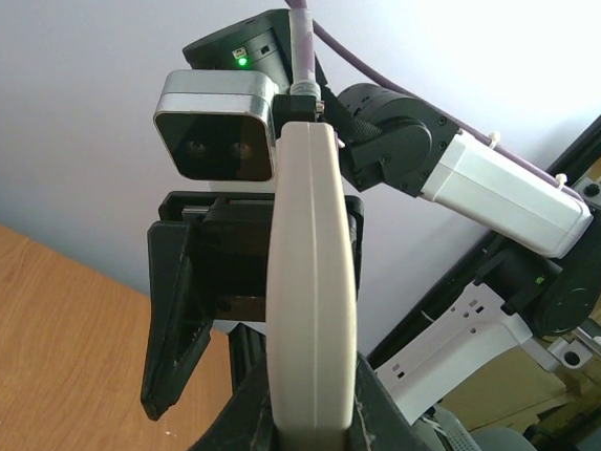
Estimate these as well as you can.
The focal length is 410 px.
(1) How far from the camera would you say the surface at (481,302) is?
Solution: It's roughly 42.1 centimetres from the lens.
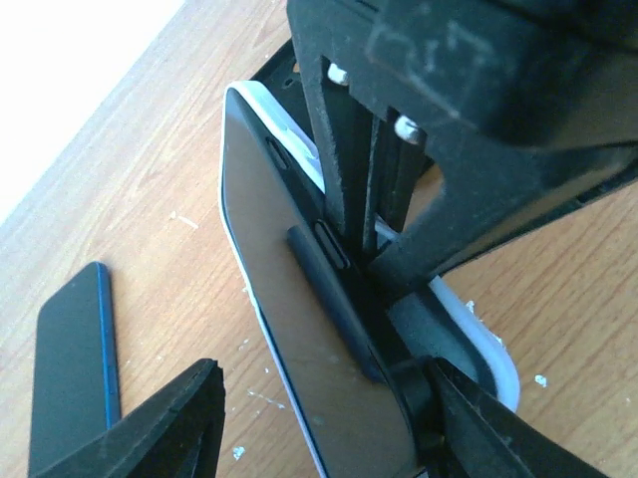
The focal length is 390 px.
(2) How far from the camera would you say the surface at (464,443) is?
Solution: It's roughly 6.7 centimetres from the lens.
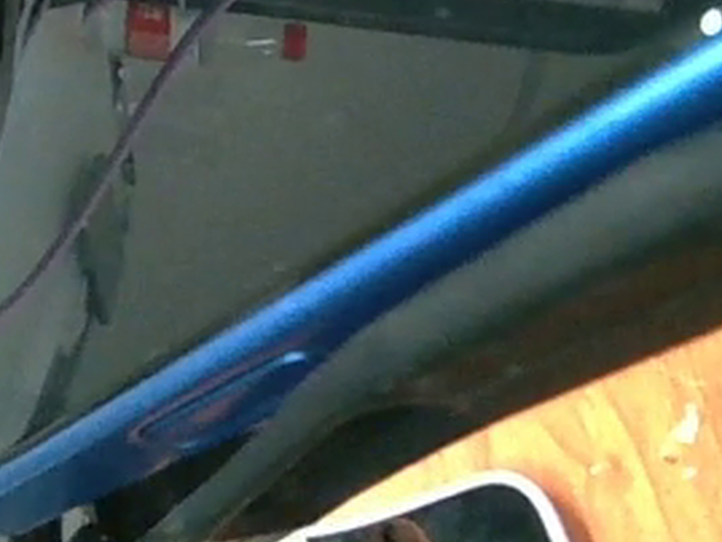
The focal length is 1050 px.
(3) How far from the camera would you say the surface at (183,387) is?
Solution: It's roughly 6.9 centimetres from the lens.
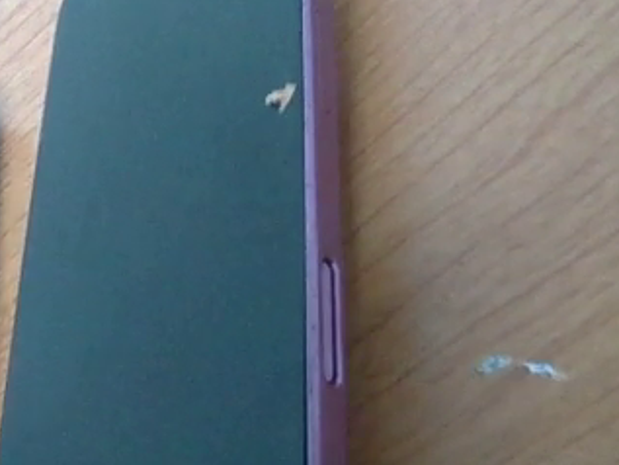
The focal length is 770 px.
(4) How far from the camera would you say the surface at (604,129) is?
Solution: It's roughly 10.4 centimetres from the lens.
